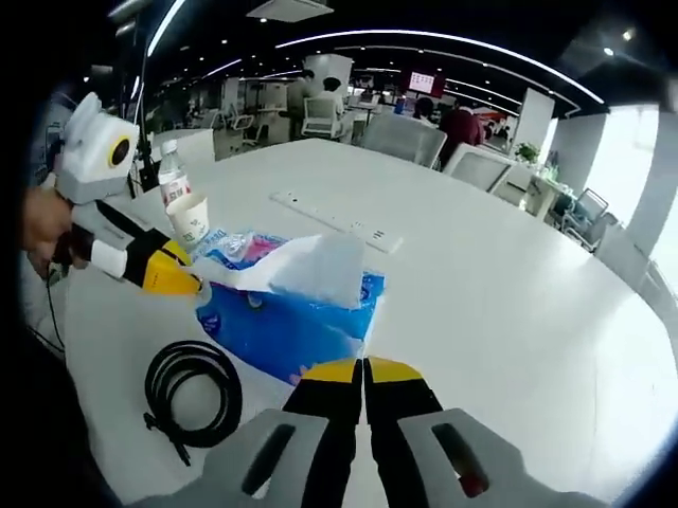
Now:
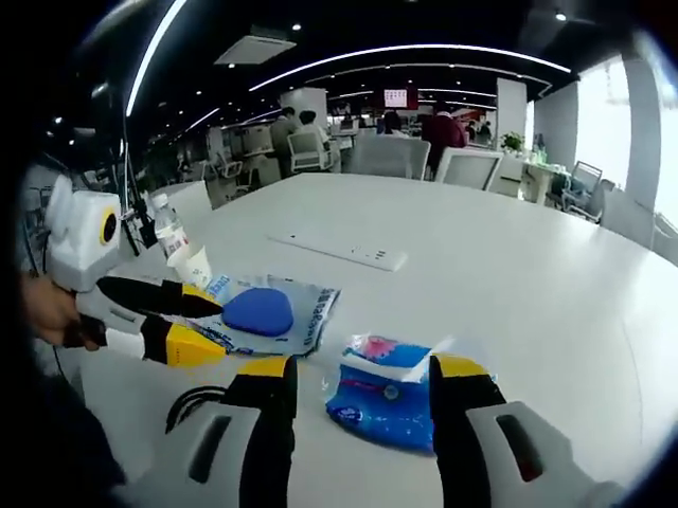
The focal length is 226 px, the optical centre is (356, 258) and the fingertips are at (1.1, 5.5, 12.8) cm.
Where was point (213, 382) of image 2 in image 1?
[197, 337]
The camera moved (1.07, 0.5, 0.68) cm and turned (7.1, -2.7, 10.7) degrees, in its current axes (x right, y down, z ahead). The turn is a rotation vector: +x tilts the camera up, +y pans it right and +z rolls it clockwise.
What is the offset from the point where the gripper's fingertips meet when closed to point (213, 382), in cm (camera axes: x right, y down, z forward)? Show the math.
In image 1: (197, 337)
Lens distortion: too large to triangulate
Estimated depth ≈ 18.8 cm
Right of the camera ≈ -16.2 cm
Down from the camera ≈ 14.2 cm
Offset = (right, down, depth) − fingertips = (-16.2, 14.2, 18.8) − (1.1, 5.5, 12.8) = (-17.3, 8.7, 6.0) cm
Is that point where the fingertips would close? no
